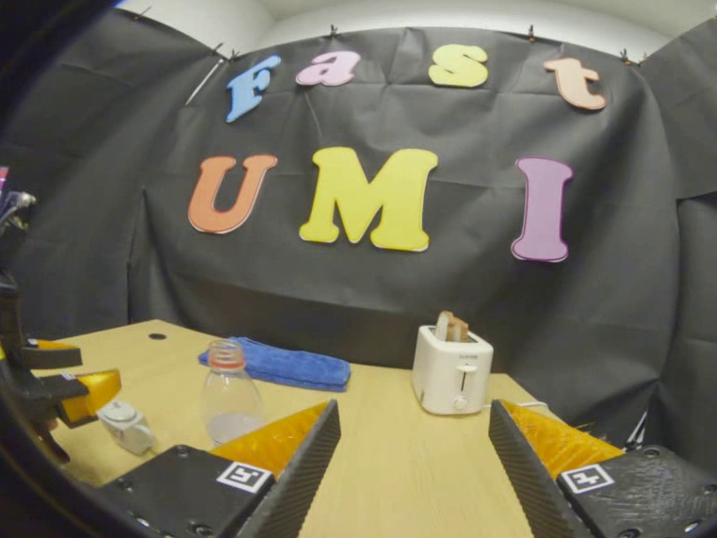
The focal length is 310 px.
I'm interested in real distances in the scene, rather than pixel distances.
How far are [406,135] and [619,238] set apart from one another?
656 millimetres

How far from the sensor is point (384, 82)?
2.727 feet

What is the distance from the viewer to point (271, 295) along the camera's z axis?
0.84m

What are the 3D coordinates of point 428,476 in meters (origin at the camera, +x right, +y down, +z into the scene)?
(0.074, 0.314, 0.307)

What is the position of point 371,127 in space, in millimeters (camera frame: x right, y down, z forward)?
(20, -475, 815)

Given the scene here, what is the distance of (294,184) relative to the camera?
0.88 metres

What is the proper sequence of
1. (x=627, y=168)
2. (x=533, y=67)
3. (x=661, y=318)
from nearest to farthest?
(x=661, y=318) < (x=627, y=168) < (x=533, y=67)

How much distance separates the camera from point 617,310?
0.51 meters

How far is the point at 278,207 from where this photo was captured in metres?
0.88

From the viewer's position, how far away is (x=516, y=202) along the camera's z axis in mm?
650

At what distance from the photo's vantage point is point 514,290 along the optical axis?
2.167ft

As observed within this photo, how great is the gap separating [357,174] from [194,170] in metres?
0.69

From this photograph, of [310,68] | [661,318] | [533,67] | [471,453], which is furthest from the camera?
[310,68]

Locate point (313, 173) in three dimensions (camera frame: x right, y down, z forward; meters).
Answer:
(-0.144, -0.318, 0.861)

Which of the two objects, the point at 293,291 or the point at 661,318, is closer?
the point at 661,318

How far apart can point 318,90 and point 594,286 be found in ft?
3.61

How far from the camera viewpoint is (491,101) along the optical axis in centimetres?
71.6

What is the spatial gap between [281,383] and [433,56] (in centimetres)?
120.4

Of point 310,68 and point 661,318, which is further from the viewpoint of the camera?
point 310,68

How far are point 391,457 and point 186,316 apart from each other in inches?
35.38

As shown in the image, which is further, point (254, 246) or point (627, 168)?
point (254, 246)

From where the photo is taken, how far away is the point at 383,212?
2.542 feet

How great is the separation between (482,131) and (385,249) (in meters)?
0.47
